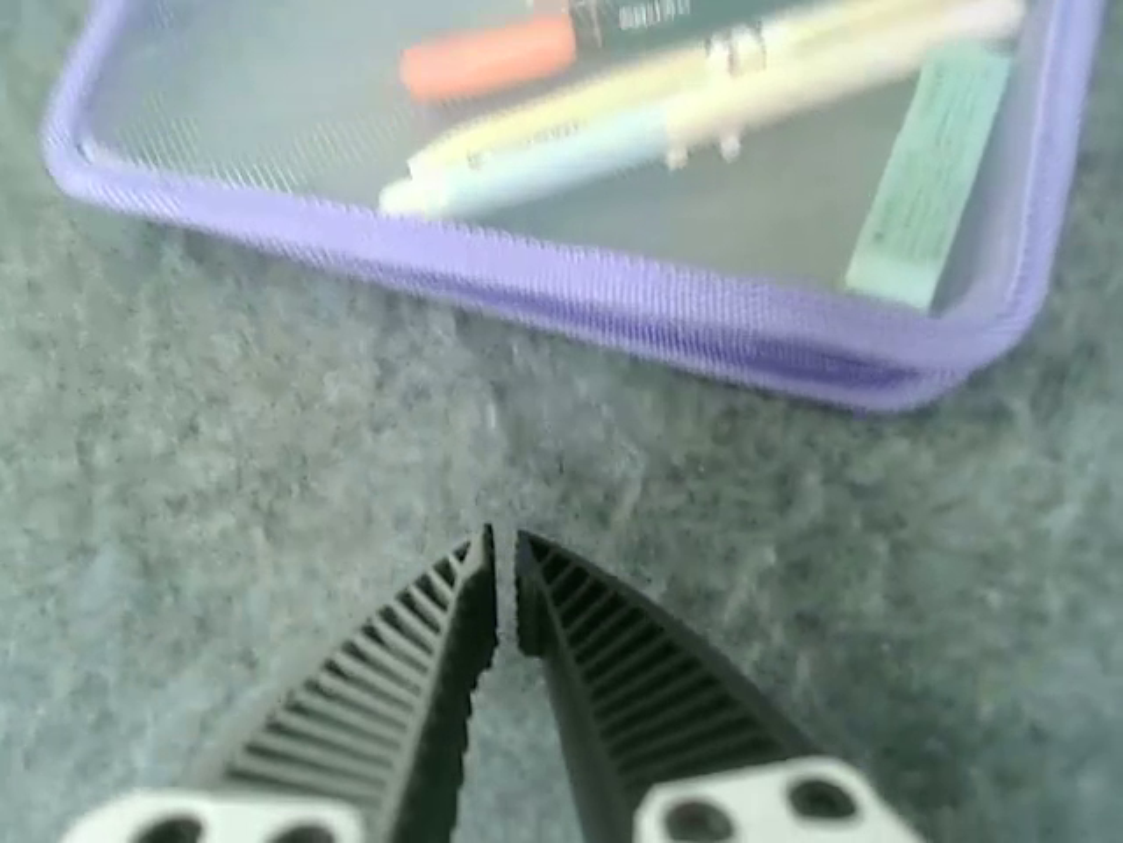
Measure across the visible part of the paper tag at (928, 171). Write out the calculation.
Actual size ≈ 1.6 cm
Edges: (891, 158), (970, 187)
Size in pixels = sqrt((970 - 891)^2 + (187 - 158)^2) = 84 px
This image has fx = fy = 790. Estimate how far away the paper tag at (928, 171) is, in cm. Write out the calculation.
Distance = focal length * actual size / size in pixels = 790 * 1.6 / 84 = 15.0 cm
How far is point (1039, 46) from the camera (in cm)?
15.0
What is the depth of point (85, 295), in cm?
18.6
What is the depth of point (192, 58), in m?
0.203
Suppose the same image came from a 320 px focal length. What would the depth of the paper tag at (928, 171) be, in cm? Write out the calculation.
Distance = focal length * actual size / size in pixels = 320 * 1.6 / 84 = 6.1 cm
